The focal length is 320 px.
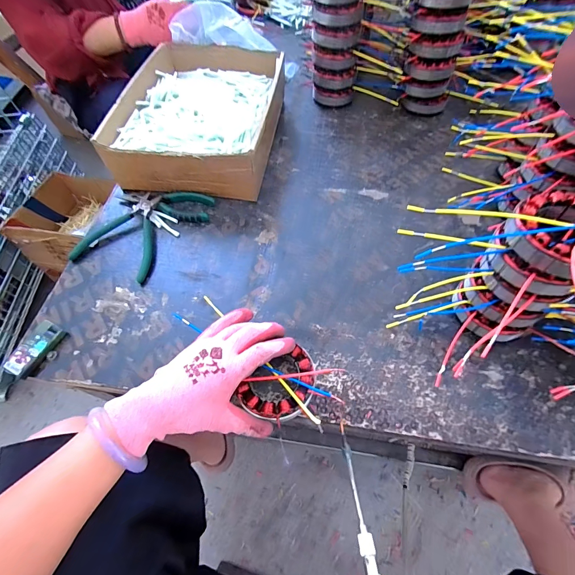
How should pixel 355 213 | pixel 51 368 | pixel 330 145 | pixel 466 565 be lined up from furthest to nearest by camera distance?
1. pixel 466 565
2. pixel 330 145
3. pixel 355 213
4. pixel 51 368

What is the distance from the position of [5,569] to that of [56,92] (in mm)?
1038

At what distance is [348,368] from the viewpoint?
37.7 centimetres

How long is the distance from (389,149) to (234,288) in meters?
0.393

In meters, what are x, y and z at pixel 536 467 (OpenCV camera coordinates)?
(0.452, 0.327, 0.585)

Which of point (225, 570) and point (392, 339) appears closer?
point (392, 339)

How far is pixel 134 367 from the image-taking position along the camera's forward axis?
0.387 meters

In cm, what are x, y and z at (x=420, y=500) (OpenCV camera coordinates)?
(31.5, 50.6, 76.5)

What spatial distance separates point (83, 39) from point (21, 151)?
1.637 ft

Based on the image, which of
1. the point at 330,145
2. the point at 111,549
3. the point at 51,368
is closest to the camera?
the point at 111,549

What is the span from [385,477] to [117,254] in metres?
0.779

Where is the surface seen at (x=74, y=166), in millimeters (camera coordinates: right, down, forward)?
(-777, -441, 1174)

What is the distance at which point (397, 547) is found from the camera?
0.721m

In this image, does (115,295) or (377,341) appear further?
(115,295)

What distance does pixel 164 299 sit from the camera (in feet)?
1.412

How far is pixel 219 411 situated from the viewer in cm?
30.4

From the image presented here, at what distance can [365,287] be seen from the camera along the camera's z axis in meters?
0.435

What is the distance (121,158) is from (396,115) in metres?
0.515

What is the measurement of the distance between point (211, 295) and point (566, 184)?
1.553 feet

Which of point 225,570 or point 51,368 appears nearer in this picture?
point 51,368

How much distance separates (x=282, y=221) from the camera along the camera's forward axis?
500mm

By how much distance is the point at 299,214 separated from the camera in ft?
1.670

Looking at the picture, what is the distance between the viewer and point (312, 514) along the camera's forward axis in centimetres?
76.4
